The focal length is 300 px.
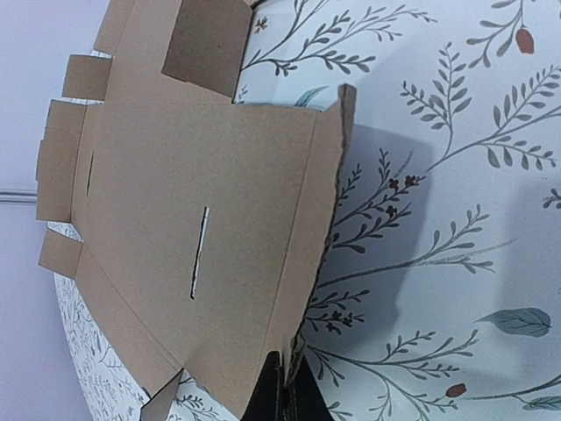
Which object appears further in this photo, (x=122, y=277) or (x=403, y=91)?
(x=122, y=277)

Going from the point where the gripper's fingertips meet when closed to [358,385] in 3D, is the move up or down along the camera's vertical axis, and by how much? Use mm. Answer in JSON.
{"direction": "down", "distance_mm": 22}

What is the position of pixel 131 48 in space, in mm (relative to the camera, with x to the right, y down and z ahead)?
(-163, -173, 264)

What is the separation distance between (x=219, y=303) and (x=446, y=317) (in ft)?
0.383

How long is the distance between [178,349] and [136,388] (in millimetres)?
136

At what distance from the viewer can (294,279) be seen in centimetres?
12.4

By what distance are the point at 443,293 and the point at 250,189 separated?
9.8 centimetres

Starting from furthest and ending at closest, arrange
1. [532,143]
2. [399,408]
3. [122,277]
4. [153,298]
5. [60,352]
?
1. [60,352]
2. [122,277]
3. [153,298]
4. [399,408]
5. [532,143]

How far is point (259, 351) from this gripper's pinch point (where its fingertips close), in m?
0.052

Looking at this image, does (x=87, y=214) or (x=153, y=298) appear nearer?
(x=153, y=298)

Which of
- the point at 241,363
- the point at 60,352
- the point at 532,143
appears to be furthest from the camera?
the point at 60,352

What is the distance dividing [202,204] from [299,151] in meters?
0.071

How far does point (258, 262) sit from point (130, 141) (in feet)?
0.595

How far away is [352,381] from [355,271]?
0.049 meters

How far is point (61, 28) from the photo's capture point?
0.337 m

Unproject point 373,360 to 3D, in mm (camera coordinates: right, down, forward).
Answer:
(37, 61, 106)

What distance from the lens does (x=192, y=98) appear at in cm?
18.2

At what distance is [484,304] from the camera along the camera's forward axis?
8.2 cm

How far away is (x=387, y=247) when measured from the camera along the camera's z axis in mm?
106

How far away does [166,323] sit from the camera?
0.638 ft

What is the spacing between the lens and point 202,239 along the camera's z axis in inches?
6.64

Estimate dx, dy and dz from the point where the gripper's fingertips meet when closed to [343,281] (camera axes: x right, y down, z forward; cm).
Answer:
(2.3, -2.3, 2.3)

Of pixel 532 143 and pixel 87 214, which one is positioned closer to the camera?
pixel 532 143

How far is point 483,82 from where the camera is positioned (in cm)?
8.3

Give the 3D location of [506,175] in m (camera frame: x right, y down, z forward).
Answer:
(0.074, -0.011, 0.080)

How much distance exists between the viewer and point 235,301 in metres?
0.151

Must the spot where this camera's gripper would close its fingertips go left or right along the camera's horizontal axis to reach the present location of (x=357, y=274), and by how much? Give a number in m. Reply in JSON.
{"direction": "right", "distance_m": 0.028}
